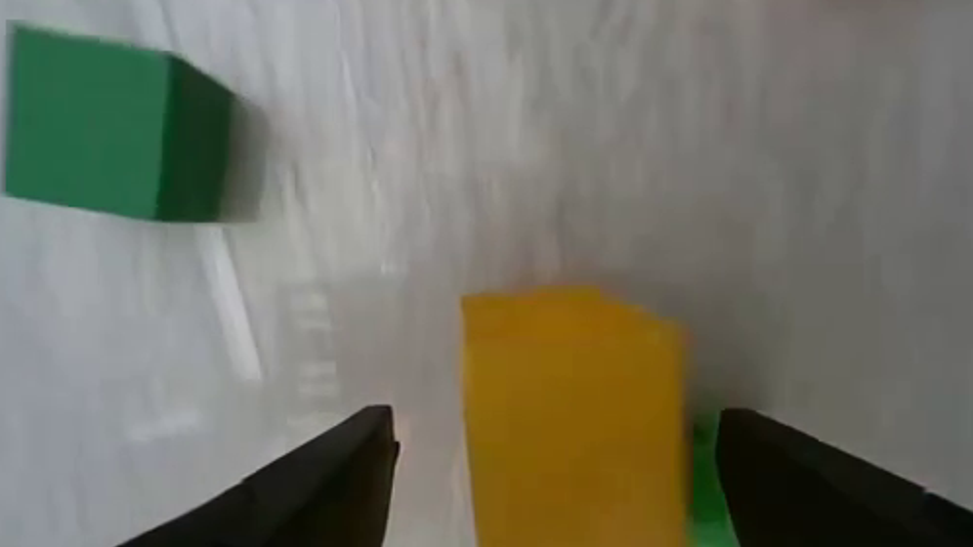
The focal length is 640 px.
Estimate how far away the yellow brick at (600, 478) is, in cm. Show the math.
Physical size ≈ 3.3 cm
Opposite edges: (470, 484), (691, 474)
Apparent size = √((691 - 470)² + (484 - 474)²) = 221 px
Distance = focal length × physical size / apparent size = 640 × 3.3 / 221 = 9.6 cm
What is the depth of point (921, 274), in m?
0.157
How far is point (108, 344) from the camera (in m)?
0.153
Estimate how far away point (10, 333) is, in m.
0.152
